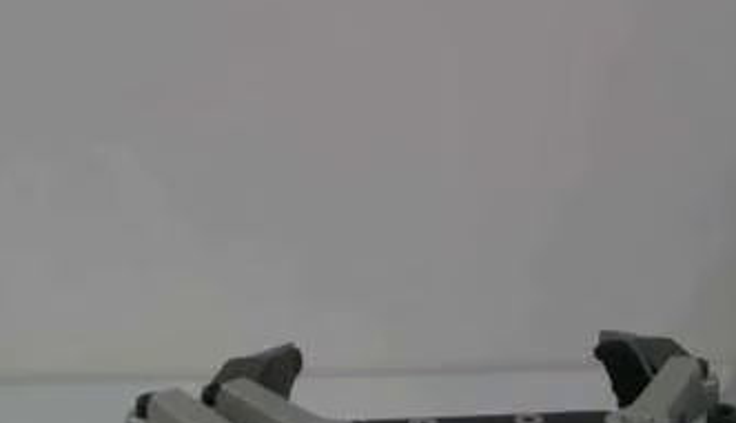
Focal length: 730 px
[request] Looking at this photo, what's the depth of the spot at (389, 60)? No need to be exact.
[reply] I'd estimate 54 centimetres.
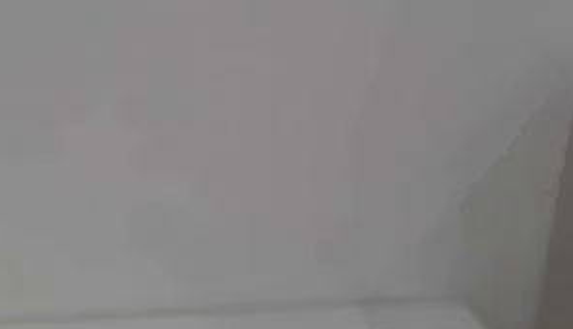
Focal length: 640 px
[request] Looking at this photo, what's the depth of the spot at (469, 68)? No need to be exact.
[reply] I'd estimate 59 centimetres.
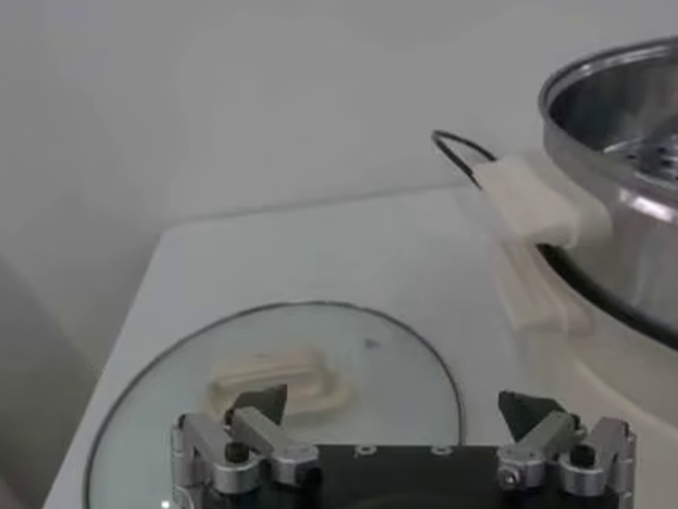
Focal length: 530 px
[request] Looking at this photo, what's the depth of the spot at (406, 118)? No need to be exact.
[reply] I'd estimate 63 centimetres.
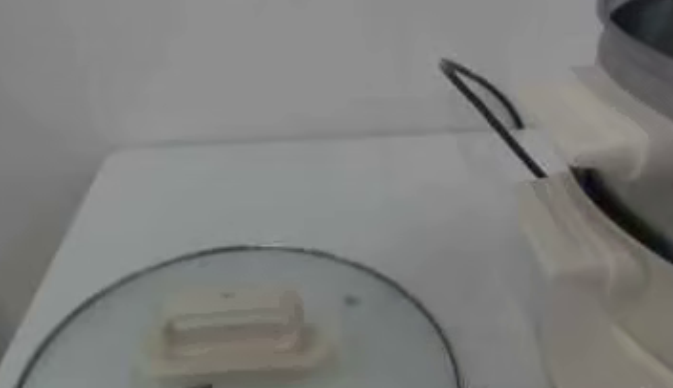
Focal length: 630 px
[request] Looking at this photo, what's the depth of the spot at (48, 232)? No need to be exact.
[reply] I'd estimate 71 centimetres.
